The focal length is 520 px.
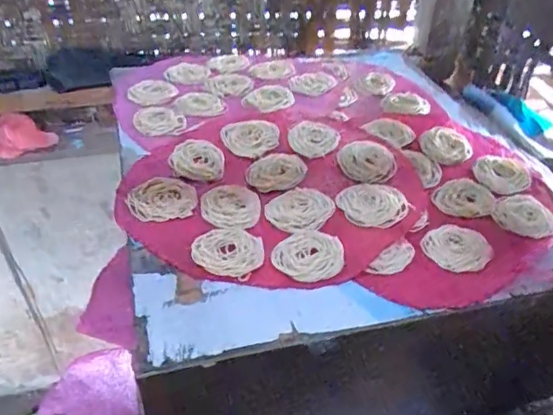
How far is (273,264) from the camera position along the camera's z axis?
21.26 inches

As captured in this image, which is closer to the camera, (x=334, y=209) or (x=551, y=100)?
(x=334, y=209)

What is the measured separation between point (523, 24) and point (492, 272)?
66.6cm

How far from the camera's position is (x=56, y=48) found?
3.458 feet

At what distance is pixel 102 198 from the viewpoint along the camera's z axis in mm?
1149

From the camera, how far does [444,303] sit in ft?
1.666

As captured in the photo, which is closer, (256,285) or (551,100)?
(256,285)

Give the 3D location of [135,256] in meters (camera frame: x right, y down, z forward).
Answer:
(-0.147, 0.051, 0.539)

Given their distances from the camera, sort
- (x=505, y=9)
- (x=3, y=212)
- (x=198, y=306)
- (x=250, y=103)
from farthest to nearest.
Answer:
(x=3, y=212) → (x=505, y=9) → (x=250, y=103) → (x=198, y=306)

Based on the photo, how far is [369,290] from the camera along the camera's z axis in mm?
518

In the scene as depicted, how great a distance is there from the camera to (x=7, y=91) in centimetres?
99.7

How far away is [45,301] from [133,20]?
2.444 feet

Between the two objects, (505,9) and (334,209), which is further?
(505,9)

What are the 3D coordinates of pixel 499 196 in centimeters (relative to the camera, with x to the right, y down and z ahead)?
(27.1, -1.4, 63.9)

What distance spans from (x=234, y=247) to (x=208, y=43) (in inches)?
26.84

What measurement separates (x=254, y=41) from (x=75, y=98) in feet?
1.283

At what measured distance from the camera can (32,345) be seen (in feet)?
4.557

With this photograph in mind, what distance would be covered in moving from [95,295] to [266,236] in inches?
15.00

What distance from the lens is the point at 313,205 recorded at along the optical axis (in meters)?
0.599

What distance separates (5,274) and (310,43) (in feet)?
2.941

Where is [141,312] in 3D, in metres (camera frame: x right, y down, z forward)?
(-0.127, 0.099, 0.485)

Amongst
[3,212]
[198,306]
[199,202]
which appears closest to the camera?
[198,306]

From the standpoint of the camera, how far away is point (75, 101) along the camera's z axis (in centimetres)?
100.9
